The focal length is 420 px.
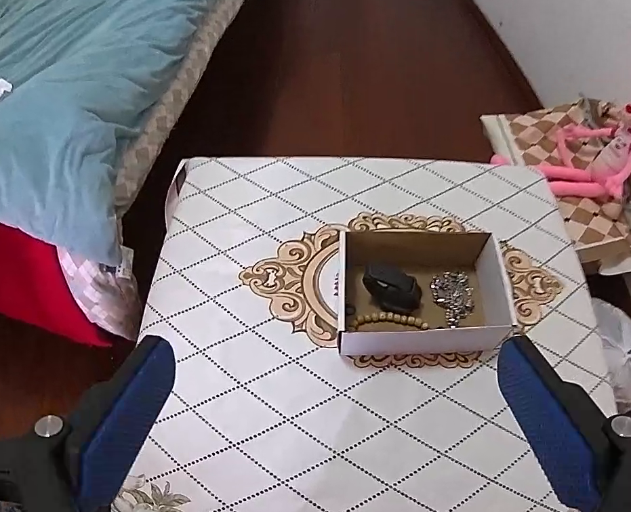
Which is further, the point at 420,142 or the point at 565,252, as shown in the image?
the point at 420,142

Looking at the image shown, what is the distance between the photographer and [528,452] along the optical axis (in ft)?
1.22

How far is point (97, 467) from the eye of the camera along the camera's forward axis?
71 mm

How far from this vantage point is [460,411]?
0.41m

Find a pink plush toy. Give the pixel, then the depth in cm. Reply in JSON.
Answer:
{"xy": [602, 160], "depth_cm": 80.8}

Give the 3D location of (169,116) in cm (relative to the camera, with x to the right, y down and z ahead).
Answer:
(-28.6, -26.6, 74.1)

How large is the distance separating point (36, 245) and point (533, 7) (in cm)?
169.3

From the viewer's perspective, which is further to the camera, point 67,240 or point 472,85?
point 472,85

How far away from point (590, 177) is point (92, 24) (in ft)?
4.00

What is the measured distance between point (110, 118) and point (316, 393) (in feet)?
1.57

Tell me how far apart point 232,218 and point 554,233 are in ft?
1.51

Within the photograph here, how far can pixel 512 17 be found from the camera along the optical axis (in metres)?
1.42

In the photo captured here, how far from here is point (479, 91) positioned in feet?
4.78

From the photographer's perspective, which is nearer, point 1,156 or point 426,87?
point 1,156

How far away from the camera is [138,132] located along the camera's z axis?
624 mm

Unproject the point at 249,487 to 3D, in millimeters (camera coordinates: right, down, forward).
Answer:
(-68, 234, 370)

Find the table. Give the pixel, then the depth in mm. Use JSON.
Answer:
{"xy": [398, 471], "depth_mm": 376}

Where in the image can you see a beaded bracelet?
(393,319)

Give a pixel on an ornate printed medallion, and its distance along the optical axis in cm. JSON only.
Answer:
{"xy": [290, 282], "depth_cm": 50.3}

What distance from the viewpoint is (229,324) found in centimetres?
47.3

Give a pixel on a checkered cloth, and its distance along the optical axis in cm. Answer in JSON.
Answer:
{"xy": [595, 221], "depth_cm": 80.5}

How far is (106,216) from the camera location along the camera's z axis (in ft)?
1.68

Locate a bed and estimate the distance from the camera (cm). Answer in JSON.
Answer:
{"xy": [26, 85], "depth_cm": 48.6}
